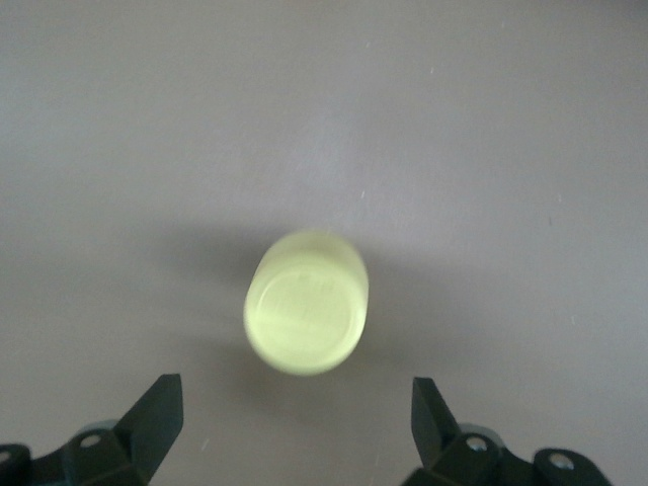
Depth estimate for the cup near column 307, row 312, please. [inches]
approximately 7 inches
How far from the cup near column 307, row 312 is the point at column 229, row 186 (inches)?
approximately 5 inches
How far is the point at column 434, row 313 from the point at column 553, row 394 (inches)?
approximately 4 inches
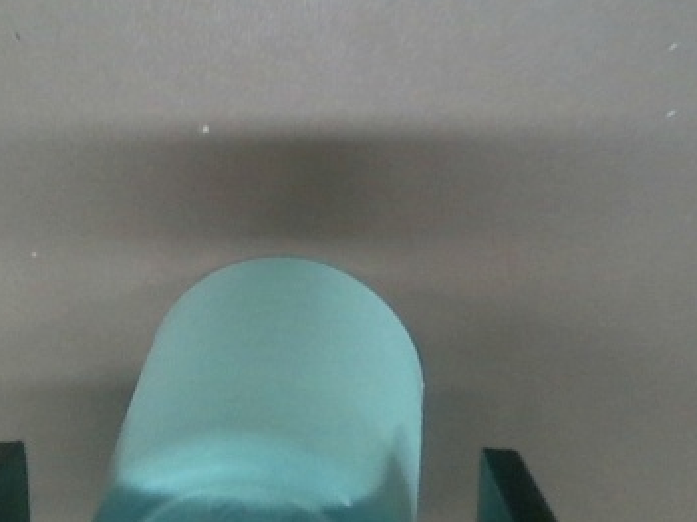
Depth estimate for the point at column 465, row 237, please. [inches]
approximately 8 inches
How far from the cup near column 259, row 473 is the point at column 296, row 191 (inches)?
approximately 4 inches
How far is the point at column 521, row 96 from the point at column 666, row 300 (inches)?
approximately 3 inches
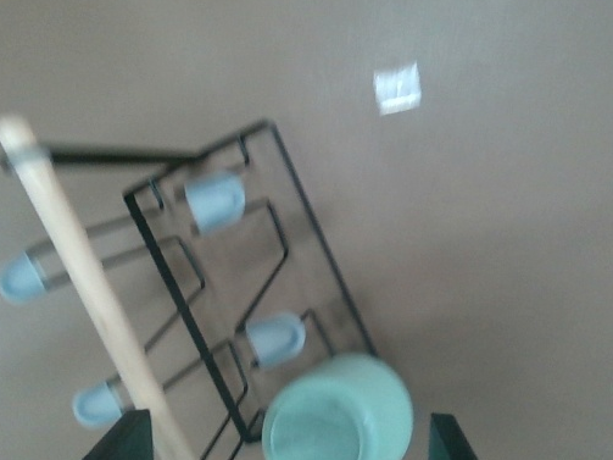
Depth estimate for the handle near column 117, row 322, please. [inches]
approximately 7 inches
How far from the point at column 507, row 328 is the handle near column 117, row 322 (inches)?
approximately 11 inches
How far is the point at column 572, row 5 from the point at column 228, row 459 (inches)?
approximately 17 inches
